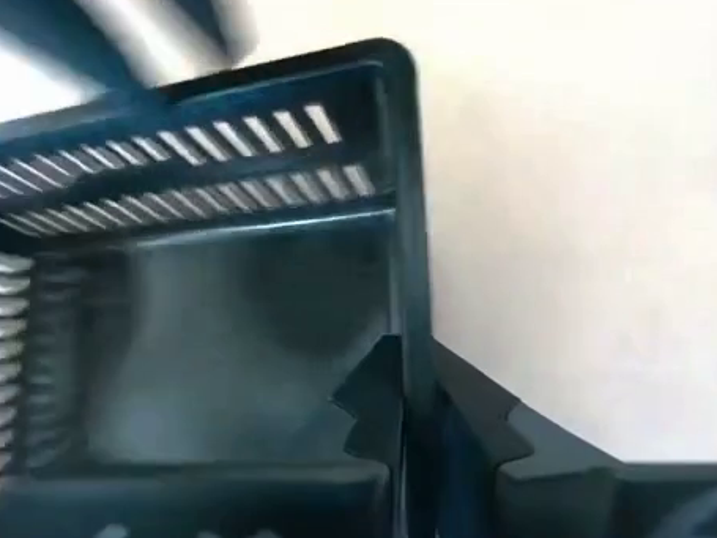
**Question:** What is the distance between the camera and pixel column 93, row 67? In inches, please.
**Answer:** 3.4 inches

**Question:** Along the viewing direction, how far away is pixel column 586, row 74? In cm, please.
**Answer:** 16.3 centimeters

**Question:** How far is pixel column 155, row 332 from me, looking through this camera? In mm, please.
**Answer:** 179 millimeters

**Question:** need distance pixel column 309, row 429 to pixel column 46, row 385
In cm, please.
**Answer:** 10.4 centimeters

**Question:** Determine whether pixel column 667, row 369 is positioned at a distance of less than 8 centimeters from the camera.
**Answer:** No

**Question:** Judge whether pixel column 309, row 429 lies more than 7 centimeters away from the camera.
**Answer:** Yes

